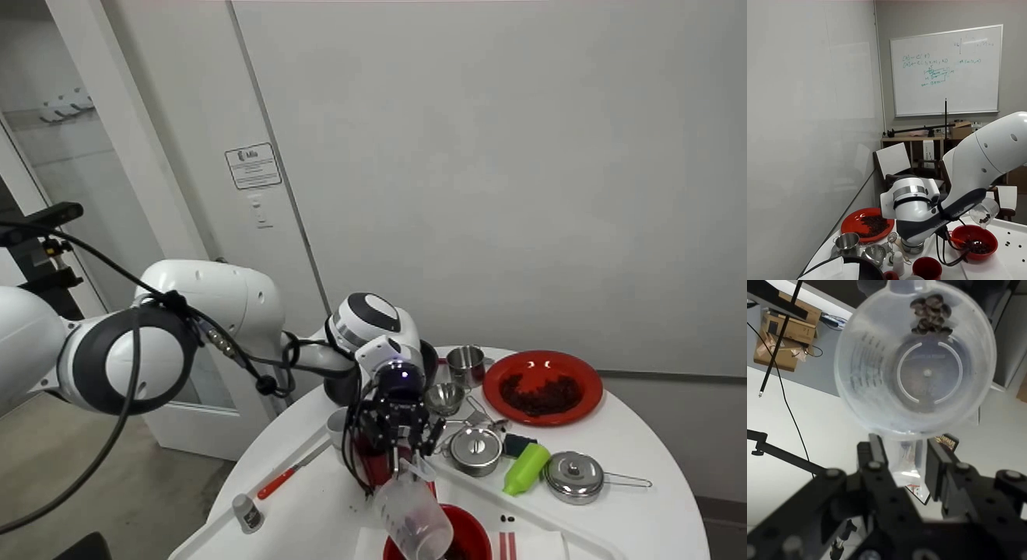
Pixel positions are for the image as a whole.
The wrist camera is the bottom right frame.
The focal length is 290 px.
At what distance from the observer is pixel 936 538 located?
0.278ft

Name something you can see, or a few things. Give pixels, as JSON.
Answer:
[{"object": "jug", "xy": [866, 369]}]

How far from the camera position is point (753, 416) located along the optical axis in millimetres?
2312

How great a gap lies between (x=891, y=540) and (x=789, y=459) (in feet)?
2.650

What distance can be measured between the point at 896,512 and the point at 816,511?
27 millimetres

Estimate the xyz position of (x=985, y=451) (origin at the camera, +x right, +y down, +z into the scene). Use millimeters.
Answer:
(908, 289, 2815)

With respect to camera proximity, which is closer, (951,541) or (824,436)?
(951,541)

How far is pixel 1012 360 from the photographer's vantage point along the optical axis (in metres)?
2.555

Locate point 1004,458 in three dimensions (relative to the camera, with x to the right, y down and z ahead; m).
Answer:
(1.017, 0.344, 2.674)

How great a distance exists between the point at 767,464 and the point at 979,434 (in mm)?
2039

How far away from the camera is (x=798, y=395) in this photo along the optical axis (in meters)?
2.320

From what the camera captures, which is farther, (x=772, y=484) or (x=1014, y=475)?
(x=772, y=484)

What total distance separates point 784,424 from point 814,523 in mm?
2511

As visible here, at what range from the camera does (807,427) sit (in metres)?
2.488

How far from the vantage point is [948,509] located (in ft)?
0.400

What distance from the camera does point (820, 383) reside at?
2313mm

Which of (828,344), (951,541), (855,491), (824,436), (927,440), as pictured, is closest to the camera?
(951,541)

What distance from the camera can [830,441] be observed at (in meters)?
2.644
